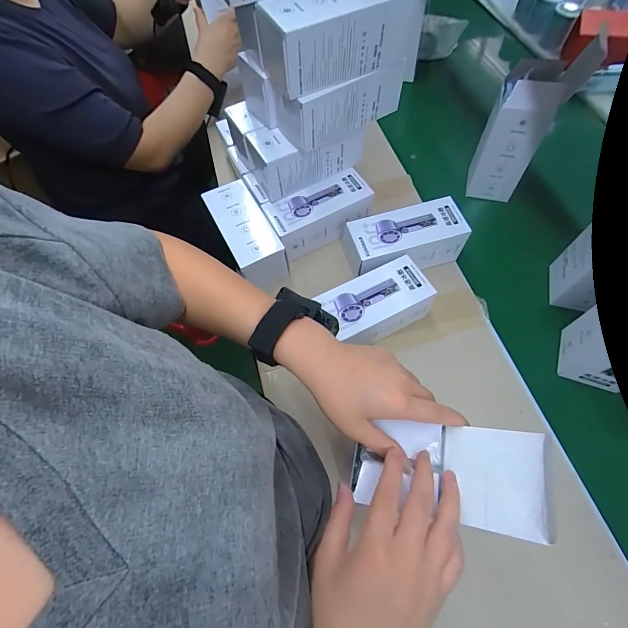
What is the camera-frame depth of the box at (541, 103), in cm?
51.7
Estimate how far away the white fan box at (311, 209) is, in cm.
55.8
